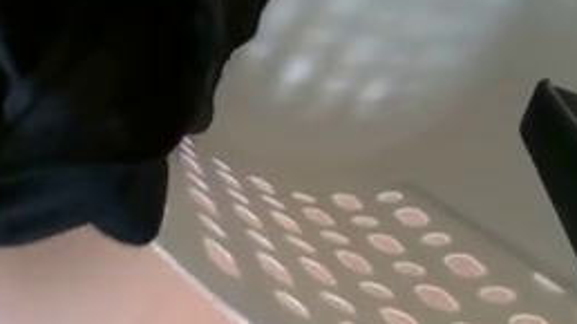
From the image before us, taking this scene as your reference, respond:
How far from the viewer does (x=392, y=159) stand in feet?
1.810

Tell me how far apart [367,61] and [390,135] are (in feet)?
0.192

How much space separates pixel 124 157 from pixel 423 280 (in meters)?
0.224

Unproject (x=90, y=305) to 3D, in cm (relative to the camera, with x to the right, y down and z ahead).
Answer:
(-15.5, 11.3, 55.8)

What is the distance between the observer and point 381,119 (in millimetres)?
561

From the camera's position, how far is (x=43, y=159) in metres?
0.194

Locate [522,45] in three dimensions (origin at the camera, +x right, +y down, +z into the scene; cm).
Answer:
(16.6, -8.3, 53.6)

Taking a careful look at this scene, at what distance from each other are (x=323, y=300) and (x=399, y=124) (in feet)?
0.898

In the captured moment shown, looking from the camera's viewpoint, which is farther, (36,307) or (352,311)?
(36,307)

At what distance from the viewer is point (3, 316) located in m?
0.542

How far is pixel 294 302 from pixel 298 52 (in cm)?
28.9

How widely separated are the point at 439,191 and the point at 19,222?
1.089 ft

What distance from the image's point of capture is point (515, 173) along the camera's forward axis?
1.471ft

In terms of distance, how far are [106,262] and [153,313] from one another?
5.7cm

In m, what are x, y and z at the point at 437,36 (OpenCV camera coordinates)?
(0.112, -0.095, 0.563)

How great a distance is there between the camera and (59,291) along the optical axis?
0.550 m

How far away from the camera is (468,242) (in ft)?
1.410

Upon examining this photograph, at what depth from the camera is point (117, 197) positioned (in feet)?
0.688

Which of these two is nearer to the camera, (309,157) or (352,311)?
(352,311)

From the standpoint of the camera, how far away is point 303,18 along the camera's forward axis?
534 mm
